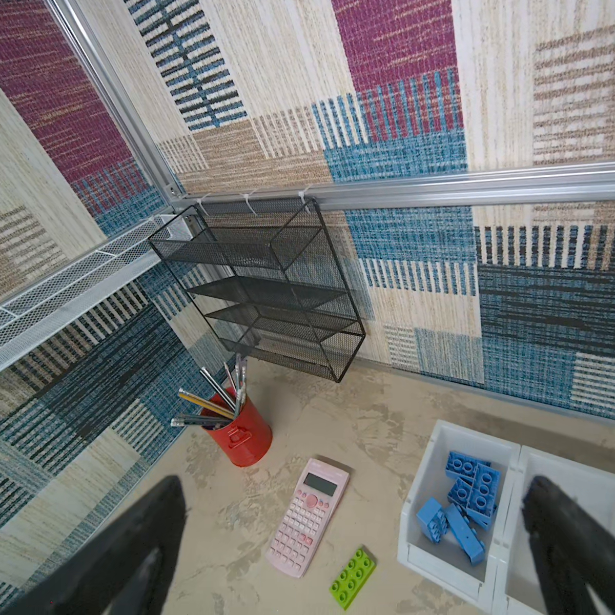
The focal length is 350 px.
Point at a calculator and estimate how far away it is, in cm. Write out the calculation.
Pixel: (322, 481)
Edges: (287, 510), (325, 527)
Span in pixels = √((325 - 287)² + (527 - 510)²) = 42 px
True span ≈ 6.9 cm
Distance from the camera = focal length · true span / span in pixels = 350 · 6.9 / 42 = 57.5 cm
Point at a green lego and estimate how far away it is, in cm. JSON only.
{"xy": [356, 573], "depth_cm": 47.7}
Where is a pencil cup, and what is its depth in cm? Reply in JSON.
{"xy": [243, 438], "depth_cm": 63.3}
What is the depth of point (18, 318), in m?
0.527
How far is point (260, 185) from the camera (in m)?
0.639
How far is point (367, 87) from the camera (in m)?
0.439
